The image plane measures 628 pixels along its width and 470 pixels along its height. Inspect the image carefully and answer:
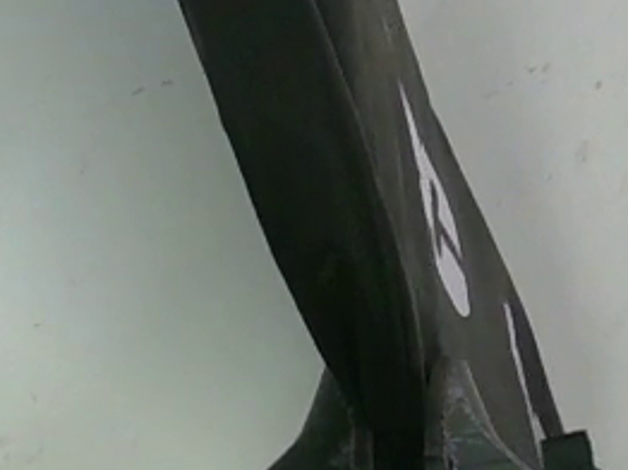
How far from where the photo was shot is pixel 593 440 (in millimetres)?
578

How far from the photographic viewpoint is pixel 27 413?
32.3 centimetres

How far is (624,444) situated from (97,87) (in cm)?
45.3

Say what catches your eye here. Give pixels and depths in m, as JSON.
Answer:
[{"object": "racket bag", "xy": [272, 51], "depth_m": 0.112}]

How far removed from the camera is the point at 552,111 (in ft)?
1.493

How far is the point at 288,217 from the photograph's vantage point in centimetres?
11.5

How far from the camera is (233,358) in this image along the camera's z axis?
371 mm

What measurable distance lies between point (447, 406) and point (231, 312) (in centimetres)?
24.8

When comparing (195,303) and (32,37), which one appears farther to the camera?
(195,303)

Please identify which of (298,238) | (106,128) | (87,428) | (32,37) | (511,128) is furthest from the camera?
(511,128)

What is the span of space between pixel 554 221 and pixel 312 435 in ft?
1.299

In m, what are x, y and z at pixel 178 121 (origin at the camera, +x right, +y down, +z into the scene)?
(-0.045, -0.039, 0.326)

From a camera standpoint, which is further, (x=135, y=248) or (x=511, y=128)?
(x=511, y=128)

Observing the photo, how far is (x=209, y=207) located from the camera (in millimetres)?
343

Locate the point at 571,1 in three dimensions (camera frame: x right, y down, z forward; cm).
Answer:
(12.4, -11.3, 44.0)

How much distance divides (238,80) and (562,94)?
1.221ft

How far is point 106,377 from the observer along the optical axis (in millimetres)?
338

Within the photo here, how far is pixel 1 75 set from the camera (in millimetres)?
286
